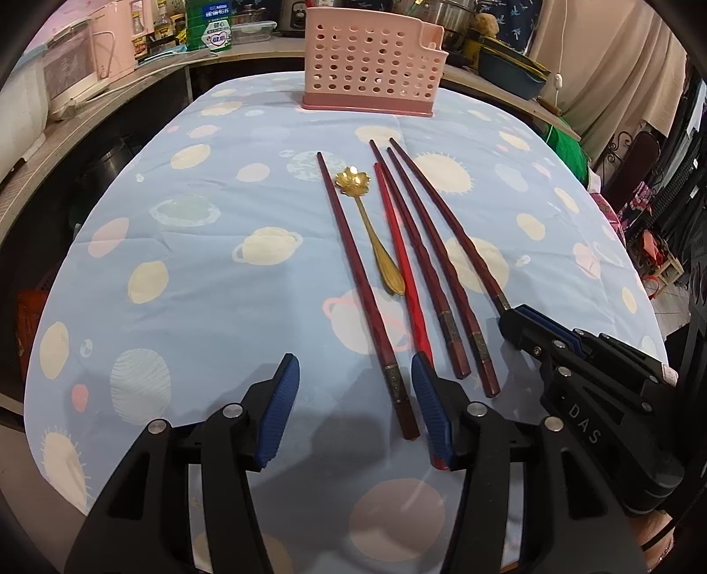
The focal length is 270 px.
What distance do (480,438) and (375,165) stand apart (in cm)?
22.8

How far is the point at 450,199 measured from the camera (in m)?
0.218

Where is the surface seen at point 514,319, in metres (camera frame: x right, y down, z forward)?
(0.098, 0.020, 0.144)

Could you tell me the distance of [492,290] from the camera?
16.9 centimetres

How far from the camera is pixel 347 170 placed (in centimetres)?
20.7

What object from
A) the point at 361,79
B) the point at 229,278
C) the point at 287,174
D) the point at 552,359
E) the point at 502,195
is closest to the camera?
the point at 552,359

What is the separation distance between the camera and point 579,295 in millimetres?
180

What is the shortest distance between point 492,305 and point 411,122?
25.9cm

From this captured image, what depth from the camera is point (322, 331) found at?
5.66 inches

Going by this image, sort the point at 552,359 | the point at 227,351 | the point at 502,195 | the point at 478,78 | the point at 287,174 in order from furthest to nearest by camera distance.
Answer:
1. the point at 478,78
2. the point at 502,195
3. the point at 287,174
4. the point at 227,351
5. the point at 552,359

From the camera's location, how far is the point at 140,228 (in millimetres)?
166

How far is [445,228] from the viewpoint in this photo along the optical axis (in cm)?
19.8

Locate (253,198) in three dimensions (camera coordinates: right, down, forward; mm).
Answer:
(-77, -68, 192)

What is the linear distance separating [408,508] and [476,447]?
0.236 feet

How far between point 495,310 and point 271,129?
283 mm

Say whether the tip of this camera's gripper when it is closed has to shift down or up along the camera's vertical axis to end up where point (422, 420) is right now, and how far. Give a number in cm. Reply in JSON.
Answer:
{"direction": "down", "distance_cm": 3.3}

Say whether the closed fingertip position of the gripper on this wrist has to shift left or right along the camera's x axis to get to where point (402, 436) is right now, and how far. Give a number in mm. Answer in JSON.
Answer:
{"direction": "right", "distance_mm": 24}

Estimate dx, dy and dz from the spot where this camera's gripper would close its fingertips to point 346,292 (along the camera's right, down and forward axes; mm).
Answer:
(-4, -31, 28)

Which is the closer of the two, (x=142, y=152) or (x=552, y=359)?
(x=552, y=359)

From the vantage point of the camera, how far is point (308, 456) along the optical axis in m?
0.108

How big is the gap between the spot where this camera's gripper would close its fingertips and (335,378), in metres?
0.015

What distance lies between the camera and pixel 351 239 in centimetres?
17.7

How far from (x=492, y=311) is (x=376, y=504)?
13.6cm

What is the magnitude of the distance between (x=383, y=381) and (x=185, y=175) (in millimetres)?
241

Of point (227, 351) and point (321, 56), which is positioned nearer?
point (227, 351)

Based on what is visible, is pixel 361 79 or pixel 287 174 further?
pixel 361 79

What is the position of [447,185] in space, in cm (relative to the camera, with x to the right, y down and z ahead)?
(8.7, -9.4, 22.9)
